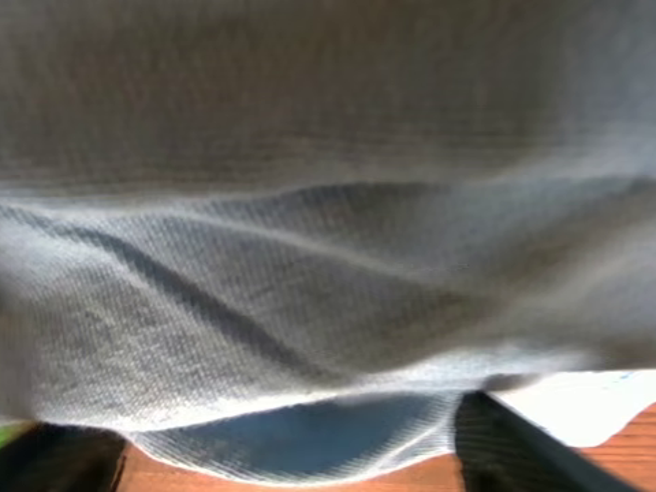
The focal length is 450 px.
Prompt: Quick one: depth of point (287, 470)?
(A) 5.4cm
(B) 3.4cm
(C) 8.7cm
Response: C

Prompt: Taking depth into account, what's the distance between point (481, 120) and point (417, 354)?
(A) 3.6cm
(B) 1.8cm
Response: A

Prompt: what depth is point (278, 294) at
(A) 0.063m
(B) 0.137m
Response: A

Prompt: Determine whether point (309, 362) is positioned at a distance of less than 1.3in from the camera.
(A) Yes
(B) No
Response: B

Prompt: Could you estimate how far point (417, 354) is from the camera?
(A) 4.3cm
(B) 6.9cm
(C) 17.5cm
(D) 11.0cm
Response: B

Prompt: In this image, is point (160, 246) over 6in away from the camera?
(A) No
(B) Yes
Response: A

